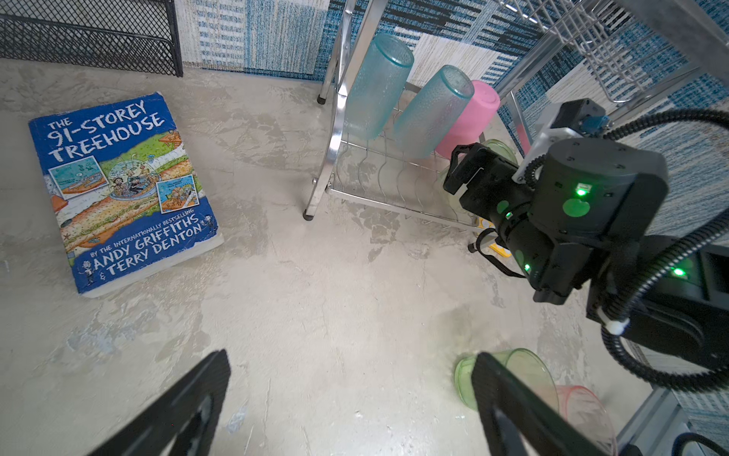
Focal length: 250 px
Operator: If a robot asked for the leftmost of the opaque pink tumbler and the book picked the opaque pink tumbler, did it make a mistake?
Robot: Yes.
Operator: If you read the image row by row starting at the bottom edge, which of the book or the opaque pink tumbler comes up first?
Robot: The book.
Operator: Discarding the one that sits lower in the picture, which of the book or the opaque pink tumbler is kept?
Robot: The opaque pink tumbler.
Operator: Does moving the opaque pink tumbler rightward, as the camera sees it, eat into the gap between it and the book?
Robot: No.
